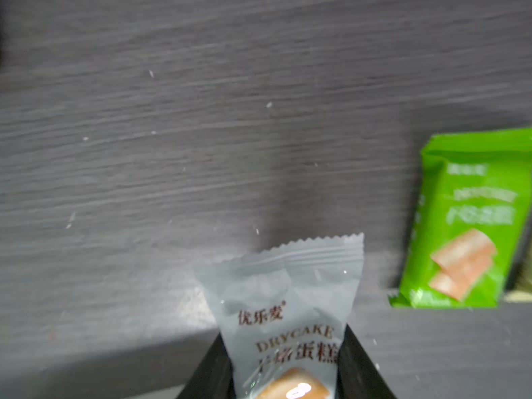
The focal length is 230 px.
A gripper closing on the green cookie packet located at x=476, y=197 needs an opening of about 0.04 metres.
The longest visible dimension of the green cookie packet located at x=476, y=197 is 0.08 metres.
